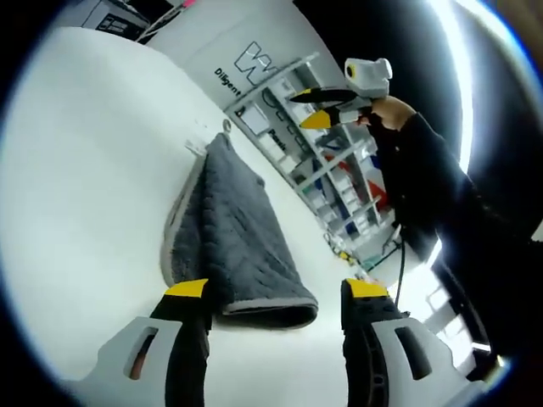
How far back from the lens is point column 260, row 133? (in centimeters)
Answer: 233
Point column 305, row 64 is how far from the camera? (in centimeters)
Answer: 163
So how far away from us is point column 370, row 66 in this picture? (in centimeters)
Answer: 19
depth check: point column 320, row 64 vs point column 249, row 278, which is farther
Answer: point column 320, row 64
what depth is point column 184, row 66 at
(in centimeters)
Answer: 168
